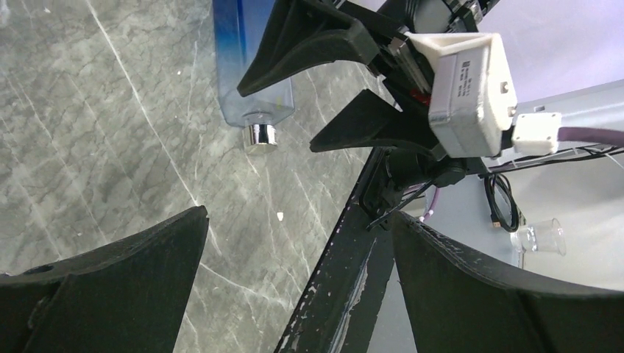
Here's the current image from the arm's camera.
distance camera to the surface at (56,141): 24.0 cm
closer to camera (the surface at (408,96) vs the surface at (581,51)): the surface at (408,96)
nearer the camera, the surface at (168,95) or the surface at (89,142): the surface at (89,142)
depth to the surface at (291,260): 35.3 cm
distance from the surface at (56,141) to the surface at (291,260): 23.9 cm
